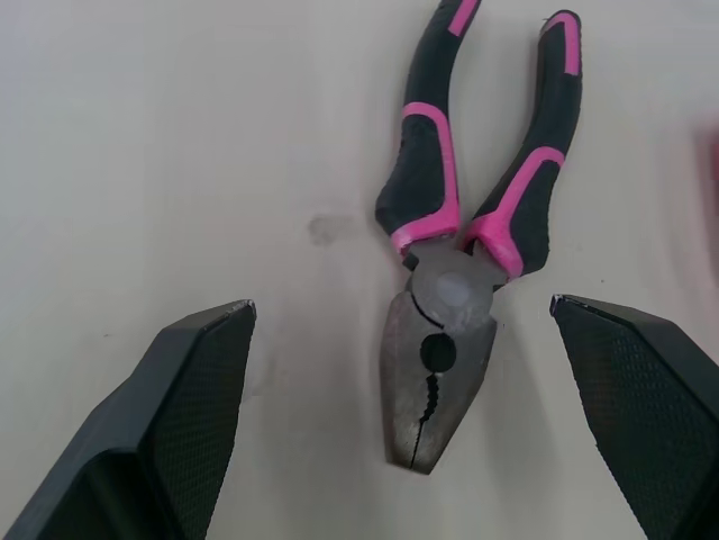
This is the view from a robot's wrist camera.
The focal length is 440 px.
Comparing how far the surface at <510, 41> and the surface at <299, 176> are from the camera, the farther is the surface at <510, 41>.
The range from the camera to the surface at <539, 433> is 113 millimeters.
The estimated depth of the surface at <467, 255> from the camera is 119 millimeters.
